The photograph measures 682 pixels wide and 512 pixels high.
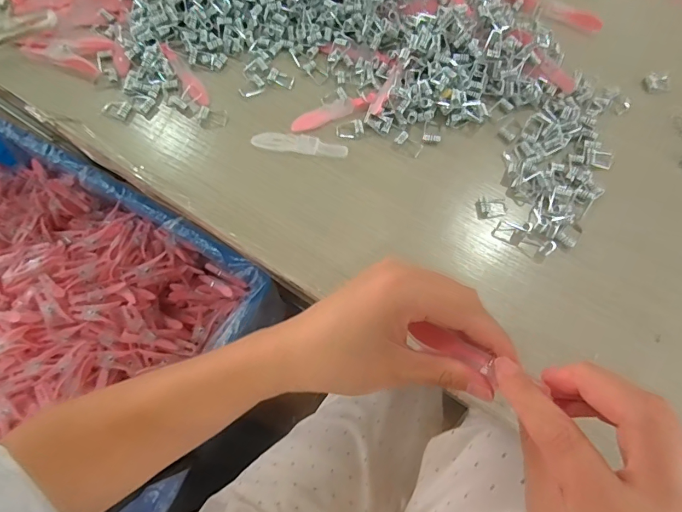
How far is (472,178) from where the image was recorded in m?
0.35

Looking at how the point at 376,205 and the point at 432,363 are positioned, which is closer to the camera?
the point at 432,363

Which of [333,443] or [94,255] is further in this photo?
[94,255]

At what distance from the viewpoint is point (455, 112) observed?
0.36 metres

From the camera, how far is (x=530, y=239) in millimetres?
329

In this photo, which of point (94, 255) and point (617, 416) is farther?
point (94, 255)

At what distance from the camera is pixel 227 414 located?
248 mm

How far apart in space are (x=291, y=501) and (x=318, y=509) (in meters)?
0.03

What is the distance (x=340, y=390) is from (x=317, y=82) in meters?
0.28

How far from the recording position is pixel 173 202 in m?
0.35

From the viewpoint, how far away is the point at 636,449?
159 mm

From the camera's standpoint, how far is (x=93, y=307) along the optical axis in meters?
0.64

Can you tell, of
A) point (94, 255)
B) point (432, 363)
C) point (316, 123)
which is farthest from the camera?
point (94, 255)

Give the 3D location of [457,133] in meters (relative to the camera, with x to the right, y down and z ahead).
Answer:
(0.099, -0.104, 0.366)

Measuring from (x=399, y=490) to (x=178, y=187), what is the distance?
390 mm

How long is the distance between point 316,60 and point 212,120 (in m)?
0.11

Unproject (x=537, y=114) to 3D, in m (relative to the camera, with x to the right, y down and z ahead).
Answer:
(0.167, -0.120, 0.366)

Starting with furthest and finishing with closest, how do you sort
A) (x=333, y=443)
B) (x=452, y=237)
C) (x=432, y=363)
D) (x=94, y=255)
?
(x=94, y=255)
(x=333, y=443)
(x=452, y=237)
(x=432, y=363)

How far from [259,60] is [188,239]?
15.39 inches

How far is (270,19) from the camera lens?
0.40 m

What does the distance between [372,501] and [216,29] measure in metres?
0.49

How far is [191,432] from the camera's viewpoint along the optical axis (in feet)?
0.83

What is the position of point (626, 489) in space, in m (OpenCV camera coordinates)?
(0.104, 0.085, 0.157)
